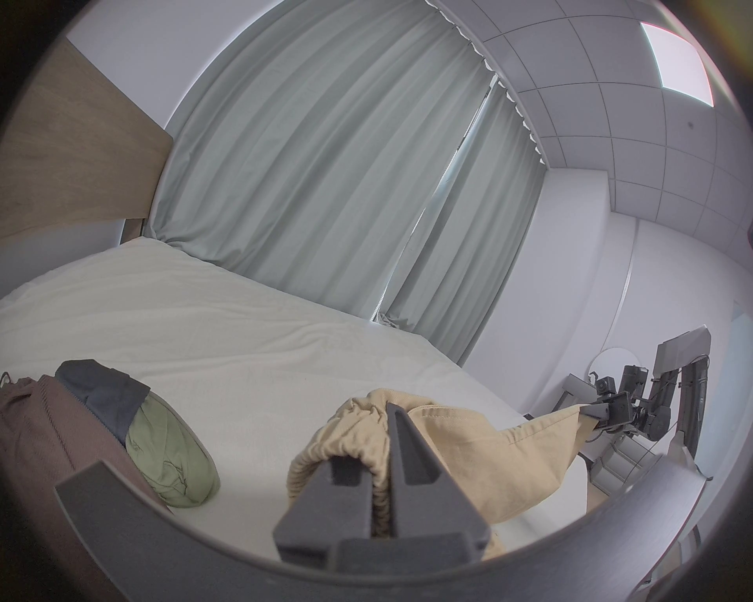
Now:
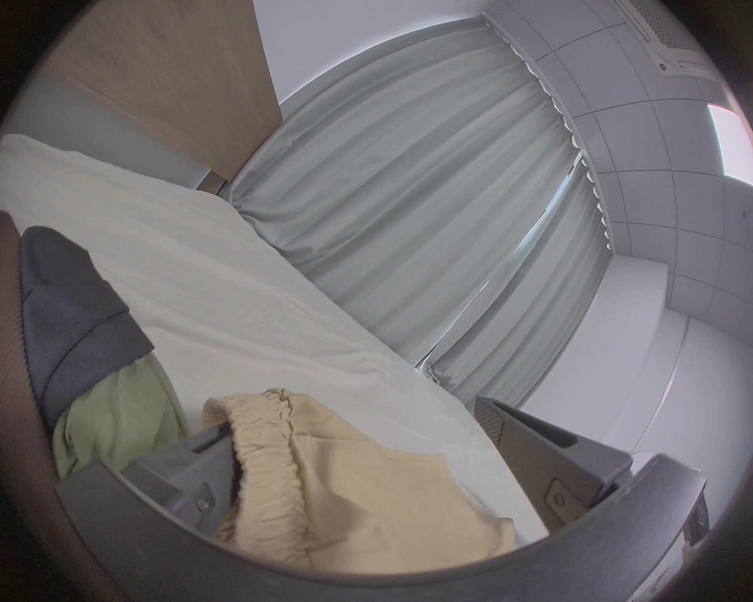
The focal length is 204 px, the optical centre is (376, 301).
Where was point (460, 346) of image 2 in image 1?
[406, 289]
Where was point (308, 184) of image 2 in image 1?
[216, 192]
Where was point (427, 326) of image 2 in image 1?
[369, 280]
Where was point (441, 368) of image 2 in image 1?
[395, 313]
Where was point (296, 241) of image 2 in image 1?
[224, 247]
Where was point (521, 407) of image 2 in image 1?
[484, 327]
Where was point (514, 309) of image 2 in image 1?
[450, 243]
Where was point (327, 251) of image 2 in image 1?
[255, 245]
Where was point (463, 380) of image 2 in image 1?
[420, 317]
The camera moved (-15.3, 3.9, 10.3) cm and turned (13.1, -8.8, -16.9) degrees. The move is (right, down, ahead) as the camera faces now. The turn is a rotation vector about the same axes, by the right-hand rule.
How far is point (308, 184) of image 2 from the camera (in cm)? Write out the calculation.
In image 1: (216, 192)
Lens distortion: too large to triangulate
Estimated depth ≈ 83.9 cm
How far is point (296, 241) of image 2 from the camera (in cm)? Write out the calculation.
In image 1: (224, 247)
Lens distortion: too large to triangulate
Estimated depth ≈ 88.5 cm
